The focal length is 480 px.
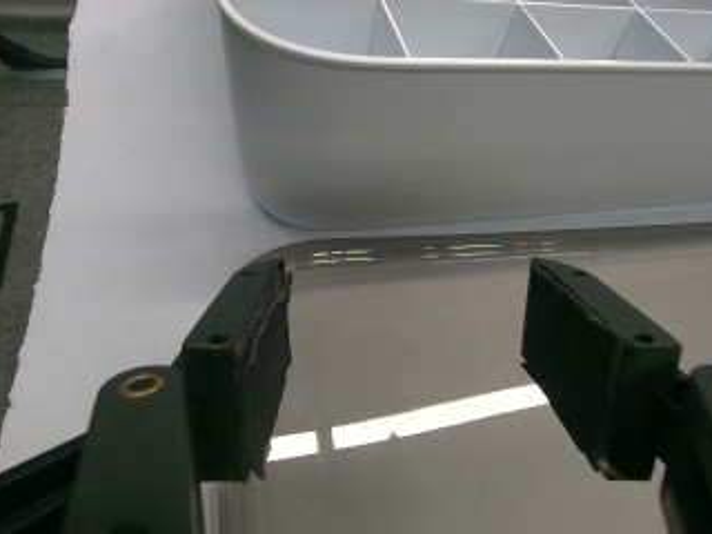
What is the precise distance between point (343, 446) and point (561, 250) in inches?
4.78

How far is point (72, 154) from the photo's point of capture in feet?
0.640

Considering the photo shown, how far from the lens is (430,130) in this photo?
5.81 inches

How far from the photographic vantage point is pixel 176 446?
56 mm

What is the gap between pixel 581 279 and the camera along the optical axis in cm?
9.0

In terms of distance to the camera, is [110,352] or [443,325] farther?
[443,325]

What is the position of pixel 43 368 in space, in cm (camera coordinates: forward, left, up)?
(14.3, 9.3, -3.0)

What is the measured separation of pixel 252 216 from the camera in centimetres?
18.8

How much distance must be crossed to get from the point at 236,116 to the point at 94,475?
12.6cm

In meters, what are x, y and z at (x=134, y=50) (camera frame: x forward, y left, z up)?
(0.240, 0.110, 0.108)

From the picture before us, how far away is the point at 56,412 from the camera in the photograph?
13.6 cm

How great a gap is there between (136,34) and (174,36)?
0.019 metres

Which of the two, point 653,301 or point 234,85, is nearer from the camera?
point 234,85

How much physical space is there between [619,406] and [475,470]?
8.2 cm

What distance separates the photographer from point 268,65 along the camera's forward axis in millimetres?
126

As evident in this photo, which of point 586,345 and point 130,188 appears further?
point 130,188

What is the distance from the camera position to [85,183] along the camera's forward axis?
187mm

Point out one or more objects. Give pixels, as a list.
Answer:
- clear plastic lid [443,334]
